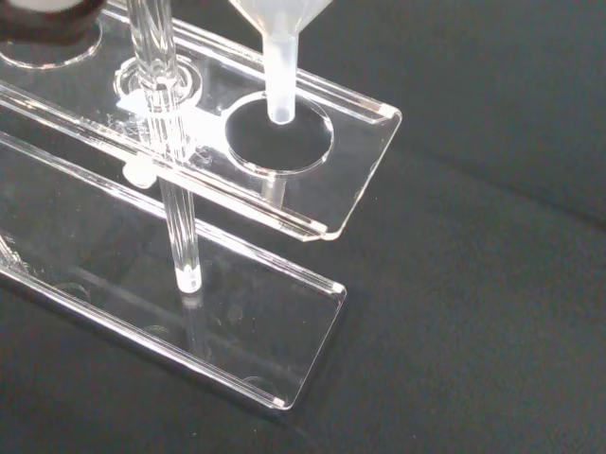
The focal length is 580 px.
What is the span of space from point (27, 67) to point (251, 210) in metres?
0.12

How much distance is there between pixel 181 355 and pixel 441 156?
273 mm

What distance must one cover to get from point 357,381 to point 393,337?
0.04 m

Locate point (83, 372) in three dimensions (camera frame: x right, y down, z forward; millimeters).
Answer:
(-138, 90, 363)

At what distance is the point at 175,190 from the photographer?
30.5 centimetres

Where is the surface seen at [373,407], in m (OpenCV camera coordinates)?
(0.043, 0.114, 0.369)

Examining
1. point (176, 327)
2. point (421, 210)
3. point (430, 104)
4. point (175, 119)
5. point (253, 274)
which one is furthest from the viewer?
point (430, 104)

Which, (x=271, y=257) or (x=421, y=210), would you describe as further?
(x=421, y=210)

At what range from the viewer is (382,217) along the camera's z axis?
1.491 ft

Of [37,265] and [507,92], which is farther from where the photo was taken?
[507,92]

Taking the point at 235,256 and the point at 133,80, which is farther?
the point at 235,256

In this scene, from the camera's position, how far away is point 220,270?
41.1 centimetres

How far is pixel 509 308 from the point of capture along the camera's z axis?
0.42 meters

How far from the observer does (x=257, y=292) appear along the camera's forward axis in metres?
0.40

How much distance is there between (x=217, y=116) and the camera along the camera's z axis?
0.788ft

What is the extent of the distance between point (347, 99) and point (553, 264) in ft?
0.89

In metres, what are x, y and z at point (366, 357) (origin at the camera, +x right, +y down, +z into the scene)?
(0.041, 0.087, 0.387)

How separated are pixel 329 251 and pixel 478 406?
0.15 meters

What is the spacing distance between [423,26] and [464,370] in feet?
1.20

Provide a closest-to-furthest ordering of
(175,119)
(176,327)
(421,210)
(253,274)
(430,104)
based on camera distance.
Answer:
1. (175,119)
2. (176,327)
3. (253,274)
4. (421,210)
5. (430,104)

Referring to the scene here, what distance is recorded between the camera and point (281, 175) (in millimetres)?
226

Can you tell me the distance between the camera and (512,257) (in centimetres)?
44.6

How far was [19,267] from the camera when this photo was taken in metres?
0.40
